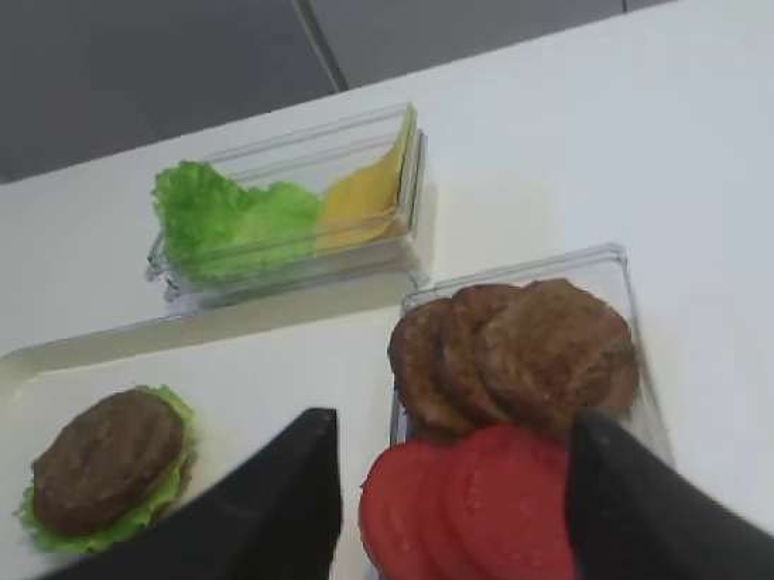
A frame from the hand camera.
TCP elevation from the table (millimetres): 221
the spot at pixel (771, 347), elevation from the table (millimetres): 0
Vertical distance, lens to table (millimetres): 323
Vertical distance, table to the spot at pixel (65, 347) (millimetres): 18
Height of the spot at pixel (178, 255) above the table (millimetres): 66
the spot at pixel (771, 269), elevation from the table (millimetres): 0
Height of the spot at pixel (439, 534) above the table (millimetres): 49
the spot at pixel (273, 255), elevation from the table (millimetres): 42
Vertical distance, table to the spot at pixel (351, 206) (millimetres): 39
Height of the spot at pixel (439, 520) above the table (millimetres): 49
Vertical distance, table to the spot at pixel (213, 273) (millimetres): 46
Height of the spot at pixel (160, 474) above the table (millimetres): 34
